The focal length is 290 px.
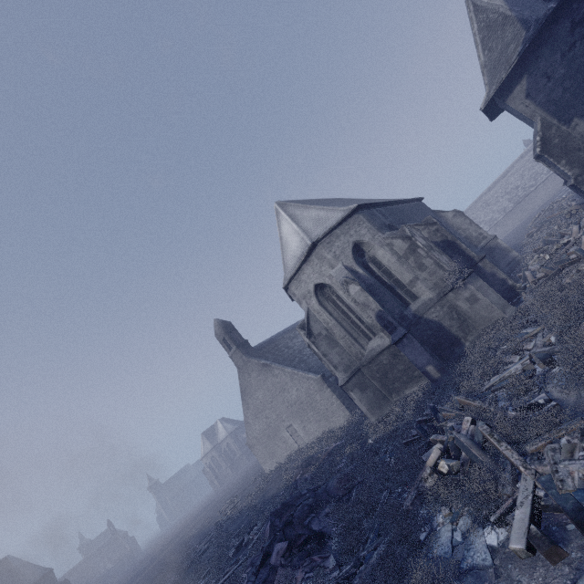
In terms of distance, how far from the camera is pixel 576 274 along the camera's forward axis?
336 inches

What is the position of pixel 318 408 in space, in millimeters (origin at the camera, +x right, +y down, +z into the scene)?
(1857, 8025, 20141)

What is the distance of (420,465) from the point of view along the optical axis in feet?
20.3

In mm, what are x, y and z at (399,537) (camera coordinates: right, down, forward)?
(1872, 4277, 5098)

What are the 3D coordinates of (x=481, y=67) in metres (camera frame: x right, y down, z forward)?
(8.83, -10.45, 13.62)

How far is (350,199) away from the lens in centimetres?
2102

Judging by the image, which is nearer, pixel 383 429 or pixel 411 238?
pixel 383 429

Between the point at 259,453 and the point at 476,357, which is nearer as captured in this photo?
the point at 476,357

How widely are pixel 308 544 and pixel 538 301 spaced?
9.86 meters

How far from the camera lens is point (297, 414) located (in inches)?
867

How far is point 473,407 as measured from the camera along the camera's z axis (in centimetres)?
678

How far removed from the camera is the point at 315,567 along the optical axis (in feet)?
21.6

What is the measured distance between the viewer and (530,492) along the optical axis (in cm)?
391

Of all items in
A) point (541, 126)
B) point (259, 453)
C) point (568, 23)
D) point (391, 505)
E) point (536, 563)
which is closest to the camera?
point (536, 563)

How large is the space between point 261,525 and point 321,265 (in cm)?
1180

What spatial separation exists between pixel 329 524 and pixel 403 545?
292cm

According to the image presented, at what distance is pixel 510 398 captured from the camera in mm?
6172

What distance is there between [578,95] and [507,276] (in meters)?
7.19

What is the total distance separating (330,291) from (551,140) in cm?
1130

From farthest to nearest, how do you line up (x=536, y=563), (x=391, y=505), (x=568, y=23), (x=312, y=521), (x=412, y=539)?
(x=568, y=23), (x=312, y=521), (x=391, y=505), (x=412, y=539), (x=536, y=563)

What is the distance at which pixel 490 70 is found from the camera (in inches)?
517

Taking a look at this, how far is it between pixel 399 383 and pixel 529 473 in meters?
8.28

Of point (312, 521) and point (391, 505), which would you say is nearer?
point (391, 505)
